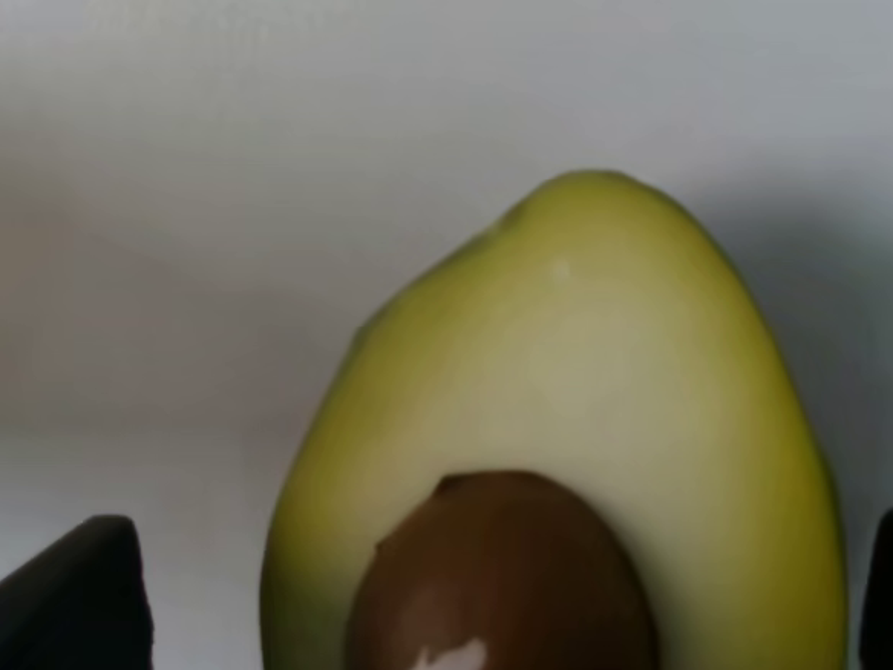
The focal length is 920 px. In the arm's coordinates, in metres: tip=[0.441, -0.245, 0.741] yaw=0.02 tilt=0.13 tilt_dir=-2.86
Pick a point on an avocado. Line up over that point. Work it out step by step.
Avocado: at (596, 394)
Going straight down, the gripper lands at: (507, 545)
Offset right in the picture ≈ 0.010 m
Offset up in the picture ≈ 0.025 m
Picture right, in the arm's axes = (cos(yaw), sin(yaw)) = (cos(0.02), sin(0.02)) = (1.000, 0.020)
Picture up, in the arm's axes = (-sin(yaw), cos(yaw)) = (-0.020, 1.000)
Move = offset right × picture right + offset up × picture up = 0.010 × (1.000, 0.020) + 0.025 × (-0.020, 1.000) = (0.009, 0.025) m
New position = tip + move = (0.441, -0.245) + (0.009, 0.025) = (0.450, -0.220) m
Length of the move = √(0.009² + 0.025²) = 0.027 m
Lined up before moving (within 0.02 m)? 0.027 ≥ 0.02, so no
